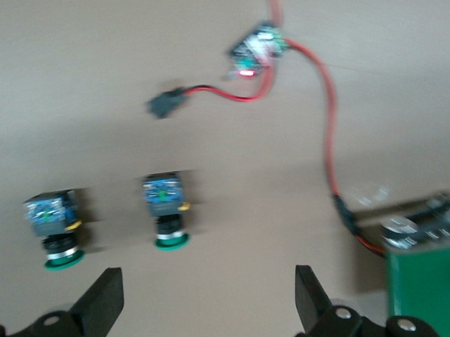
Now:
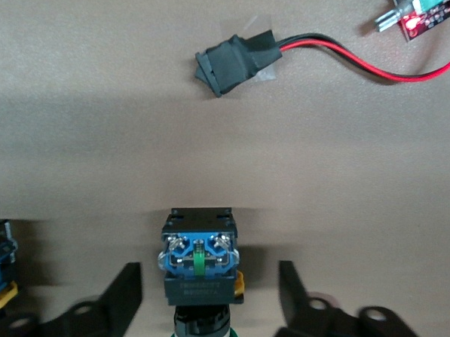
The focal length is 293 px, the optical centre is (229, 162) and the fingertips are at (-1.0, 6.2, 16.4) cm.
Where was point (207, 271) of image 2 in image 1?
[166, 198]
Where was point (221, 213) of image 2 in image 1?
[170, 173]
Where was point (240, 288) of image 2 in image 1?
[187, 207]
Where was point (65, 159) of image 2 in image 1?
[93, 155]
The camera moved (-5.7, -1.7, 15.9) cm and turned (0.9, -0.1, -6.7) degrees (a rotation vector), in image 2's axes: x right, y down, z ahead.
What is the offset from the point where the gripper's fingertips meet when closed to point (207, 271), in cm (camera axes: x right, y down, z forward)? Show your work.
Match in image 1: (166, 198)
Lens distortion: small
Corrected for the turn = (166, 198) rotated by (-0.9, 0.1, 6.7) degrees = (162, 195)
Parallax in y = 195 - 271 = -76 px
Pixels from centre = 195 - 162 = 33 px
Depth = (focal length · move down - pixels from centre · move ahead) / parallax = (293 · (-1.7) - 33 · 15.9) / (-76) = (-498.1 - 524.7) / (-76) = -1022.8 / (-76) = 13.5 cm
Right of the camera = (x - centre x) · depth / focal length = (207 - 229) · 13.5 / 293 = -1.0 cm
Down from the camera = (y - centre y) · depth / focal length = (271 - 162) · 13.5 / 293 = 5.0 cm
Offset = (right, down, depth) - fingertips = (-1.0, 5.0, 13.5) - (-1.0, 6.2, 16.4) = (0.0, -1.2, -2.9) cm
Between the fingers? maybe
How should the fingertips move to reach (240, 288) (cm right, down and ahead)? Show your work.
Match in image 1: (187, 207)
Lens distortion: small
Corrected for the turn = (187, 207) rotated by (-0.9, 0.1, 6.7) degrees = (182, 207)
Parallax in y = 207 - 288 = -81 px
Pixels from centre = 207 - 162 = 45 px
Depth = (focal length · move down - pixels from centre · move ahead) / parallax = (293 · (-1.7) - 45 · 15.9) / (-81) = (-498.1 - 715.5) / (-81) = -1213.6 / (-81) = 15.0 cm
Right of the camera = (x - centre x) · depth / focal length = (240 - 229) · 15.0 / 293 = 0.6 cm
Down from the camera = (y - centre y) · depth / focal length = (288 - 162) · 15.0 / 293 = 6.5 cm
Offset = (right, down, depth) - fingertips = (0.6, 6.5, 15.0) - (-1.0, 6.2, 16.4) = (1.6, 0.3, -1.4) cm
Between the fingers? yes
